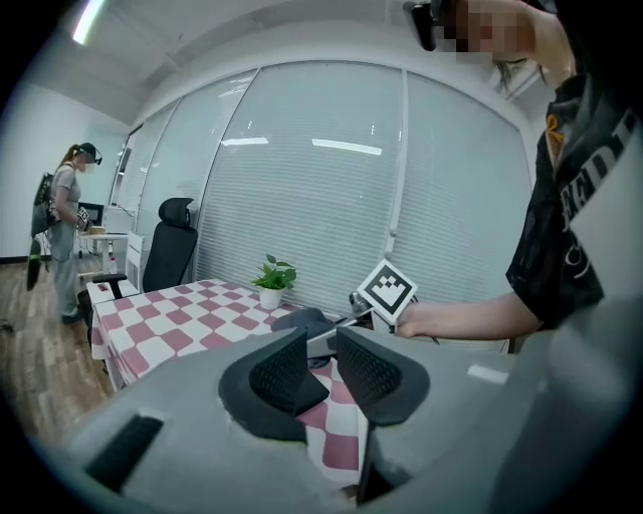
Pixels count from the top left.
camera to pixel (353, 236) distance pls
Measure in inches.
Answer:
About 27 in.
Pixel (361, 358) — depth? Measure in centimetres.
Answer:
Depth: 8 cm.
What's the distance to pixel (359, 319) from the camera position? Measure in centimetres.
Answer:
Looks like 19 cm.
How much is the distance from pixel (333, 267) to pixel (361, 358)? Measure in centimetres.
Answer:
Approximately 64 cm.
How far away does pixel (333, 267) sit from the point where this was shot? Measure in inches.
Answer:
Looks like 28 in.
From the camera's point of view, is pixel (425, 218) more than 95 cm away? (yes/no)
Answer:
no
